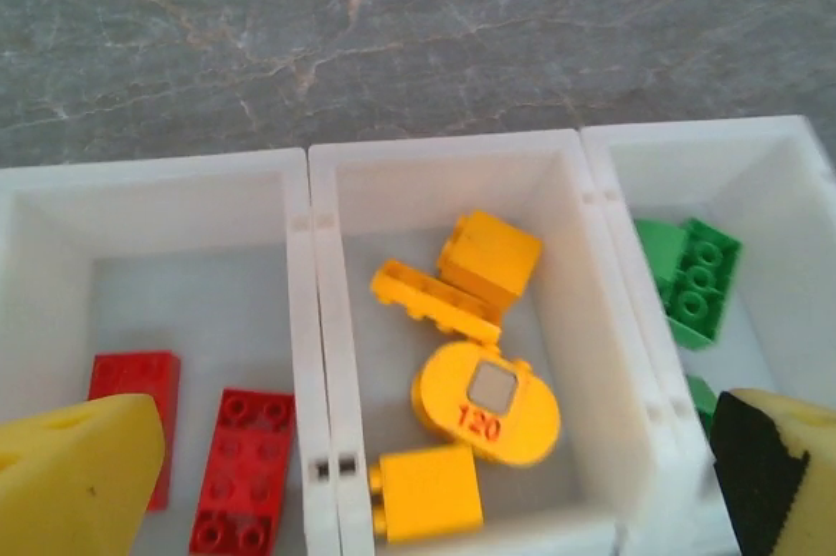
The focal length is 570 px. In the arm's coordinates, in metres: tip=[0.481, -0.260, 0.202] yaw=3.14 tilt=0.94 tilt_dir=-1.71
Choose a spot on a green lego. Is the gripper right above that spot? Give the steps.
Green lego: at (703, 394)
Going straight down, the gripper lands at: (369, 468)
Error right in the picture: about 0.158 m
Error up in the picture: about 0.032 m
Picture right, in the arm's axes = (cos(yaw), sin(yaw)) = (cos(3.14), sin(3.14)) = (-1.000, 0.002)
Picture up, in the arm's axes = (-sin(yaw), cos(yaw)) = (-0.002, -1.000)
Move = error right * picture right + error up * picture up = 0.158 * (-1.000, 0.002) + 0.032 * (-0.002, -1.000) = (-0.158, -0.032) m
Target = tip + move = (0.481, -0.260) + (-0.158, -0.032) = (0.323, -0.292) m
Length of the move = sqrt((-0.158)^2 + (-0.032)^2) = 0.161 m
Lined up (within 0.02 m)? 0.161 >= 0.02, so no
